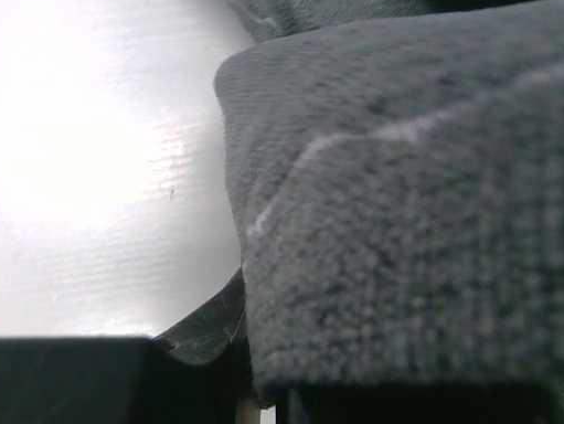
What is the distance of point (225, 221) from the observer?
0.623 ft

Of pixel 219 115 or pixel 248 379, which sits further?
pixel 219 115

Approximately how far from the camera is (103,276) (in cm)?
18.7

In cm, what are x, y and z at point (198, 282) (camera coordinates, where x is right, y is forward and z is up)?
(-3.7, 19.2, -3.1)

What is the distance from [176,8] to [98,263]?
0.112 meters

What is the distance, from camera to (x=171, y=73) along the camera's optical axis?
182 mm

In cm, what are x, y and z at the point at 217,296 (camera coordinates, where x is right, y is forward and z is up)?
(-1.5, 10.3, -2.0)

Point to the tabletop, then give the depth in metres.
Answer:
(64, 146), 0.180 metres

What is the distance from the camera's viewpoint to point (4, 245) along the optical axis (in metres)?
0.181

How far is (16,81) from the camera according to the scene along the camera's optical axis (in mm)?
175

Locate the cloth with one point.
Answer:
(428, 190)

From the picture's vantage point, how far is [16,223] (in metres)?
0.181

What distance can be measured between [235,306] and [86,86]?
0.130 metres

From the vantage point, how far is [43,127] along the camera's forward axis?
0.178 meters

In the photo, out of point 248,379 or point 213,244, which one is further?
point 213,244

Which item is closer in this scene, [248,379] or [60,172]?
[248,379]

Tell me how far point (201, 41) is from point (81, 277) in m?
0.113

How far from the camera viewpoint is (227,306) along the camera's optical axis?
9.7 centimetres
